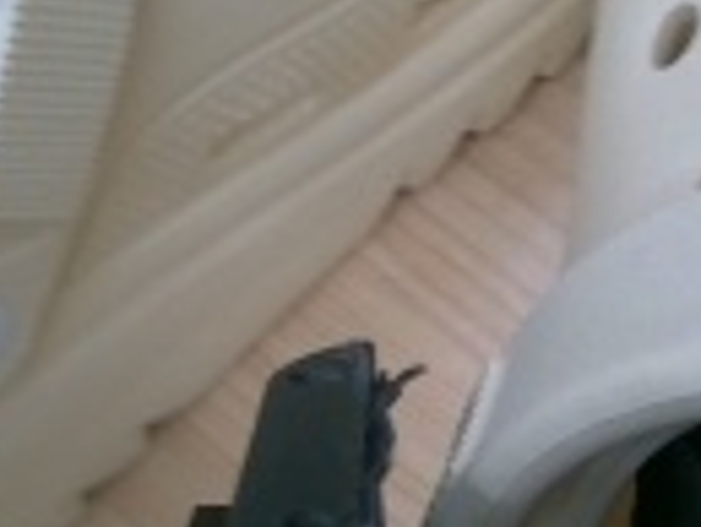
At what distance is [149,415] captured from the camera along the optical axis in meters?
0.197

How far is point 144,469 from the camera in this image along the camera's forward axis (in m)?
0.204

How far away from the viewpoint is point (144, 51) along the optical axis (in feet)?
0.510

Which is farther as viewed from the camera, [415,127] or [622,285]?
[415,127]

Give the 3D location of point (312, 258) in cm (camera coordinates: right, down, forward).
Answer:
(-0.6, -0.1, 20.1)

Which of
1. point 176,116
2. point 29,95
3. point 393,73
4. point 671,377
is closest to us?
point 671,377

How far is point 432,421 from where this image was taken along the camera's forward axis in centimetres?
19.1

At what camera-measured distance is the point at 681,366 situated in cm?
7.5

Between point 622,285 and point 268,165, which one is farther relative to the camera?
point 268,165

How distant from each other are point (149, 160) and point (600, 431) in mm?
102

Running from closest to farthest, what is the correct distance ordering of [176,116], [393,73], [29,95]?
[29,95] → [176,116] → [393,73]

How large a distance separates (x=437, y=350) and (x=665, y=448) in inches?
4.31

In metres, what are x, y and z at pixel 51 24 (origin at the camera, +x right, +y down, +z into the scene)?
(-0.033, -0.027, 0.139)

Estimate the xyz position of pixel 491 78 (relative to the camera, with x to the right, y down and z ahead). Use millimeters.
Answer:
(24, -31, 201)

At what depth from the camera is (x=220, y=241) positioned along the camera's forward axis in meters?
0.185

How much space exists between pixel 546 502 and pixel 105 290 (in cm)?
10.4

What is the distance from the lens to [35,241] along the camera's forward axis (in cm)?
15.5

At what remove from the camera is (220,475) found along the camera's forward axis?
0.653 feet

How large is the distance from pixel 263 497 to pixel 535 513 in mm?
20

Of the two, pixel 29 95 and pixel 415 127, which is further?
pixel 415 127

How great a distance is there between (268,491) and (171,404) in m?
0.120

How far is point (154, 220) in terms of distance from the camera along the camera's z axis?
174 millimetres

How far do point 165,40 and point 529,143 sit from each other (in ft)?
0.247
